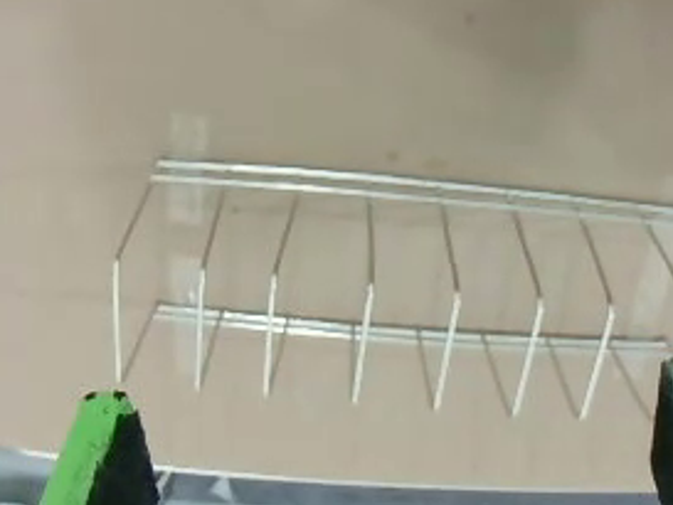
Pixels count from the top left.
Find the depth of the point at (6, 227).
In this image, the depth of the point at (6, 227) is roughly 48.9 cm.
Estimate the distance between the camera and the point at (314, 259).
The camera's distance to the point at (314, 259) comes out to 49.1 cm.
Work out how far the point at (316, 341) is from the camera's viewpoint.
The distance between the lens and the point at (316, 341) is 51.5 cm.
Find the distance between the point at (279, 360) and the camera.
The image puts the point at (279, 360) at a depth of 52.1 cm.
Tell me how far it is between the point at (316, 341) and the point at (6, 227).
The straight-line distance between the point at (316, 341) and the point at (6, 227) is 19.0 cm.
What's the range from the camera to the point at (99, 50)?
From the lens, the point at (99, 50) is about 44.1 cm away.
